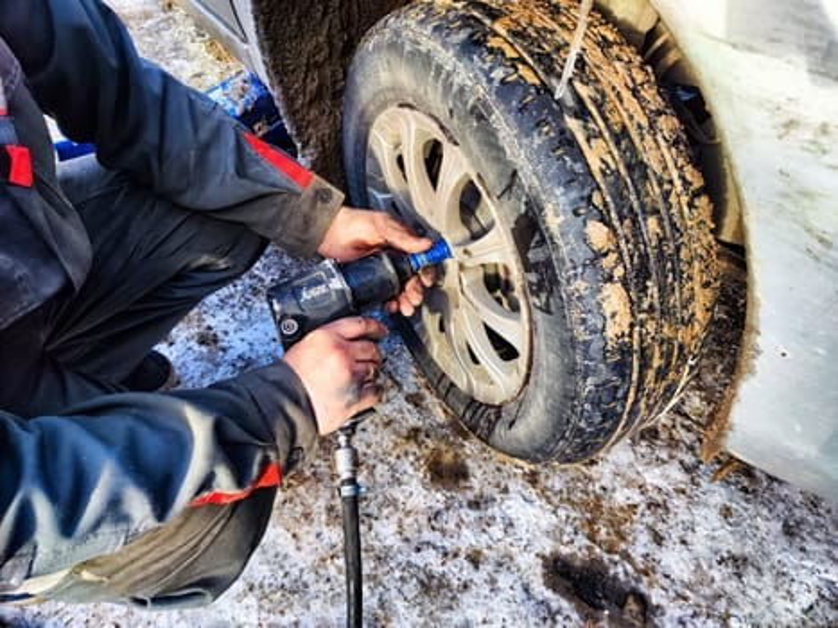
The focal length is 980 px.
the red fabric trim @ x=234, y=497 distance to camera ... 1119 mm.
